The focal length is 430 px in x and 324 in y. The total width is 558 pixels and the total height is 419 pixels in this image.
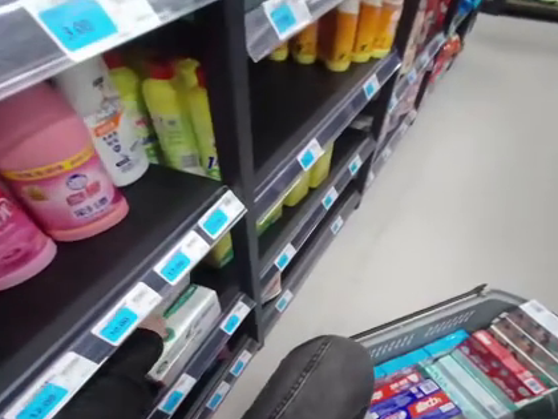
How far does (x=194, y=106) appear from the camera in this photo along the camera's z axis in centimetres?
49.9

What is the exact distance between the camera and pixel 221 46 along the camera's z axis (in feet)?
1.277

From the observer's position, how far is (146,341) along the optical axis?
1.590ft

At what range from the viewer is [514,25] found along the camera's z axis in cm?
278.9

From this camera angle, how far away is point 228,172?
1.708ft

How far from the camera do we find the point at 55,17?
244 mm

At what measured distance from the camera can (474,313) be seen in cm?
90.3

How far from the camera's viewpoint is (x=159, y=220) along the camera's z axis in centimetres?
52.7
